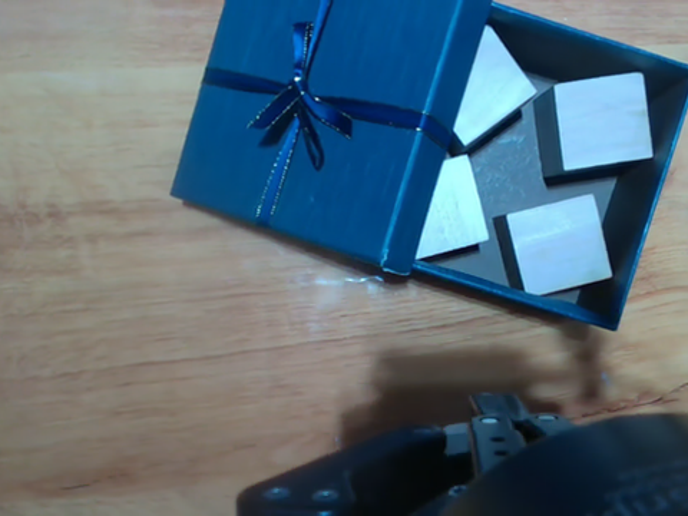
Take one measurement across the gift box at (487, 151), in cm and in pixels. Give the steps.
Actual size ≈ 26.3 cm
Endpoints: (208, 64), (655, 204)
Size in the image = √((655 − 208)² + (204 − 64)²) = 468 px
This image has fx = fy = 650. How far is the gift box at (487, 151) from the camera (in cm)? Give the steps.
Distance = focal length × actual size / size in the image = 650 × 26.3 / 468 = 36.5 cm
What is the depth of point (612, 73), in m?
0.376
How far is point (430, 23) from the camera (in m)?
0.317
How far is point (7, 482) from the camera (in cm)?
42.0
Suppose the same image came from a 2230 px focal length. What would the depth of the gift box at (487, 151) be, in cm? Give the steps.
Distance = focal length × actual size / size in the image = 2230 × 26.3 / 468 = 125.3 cm
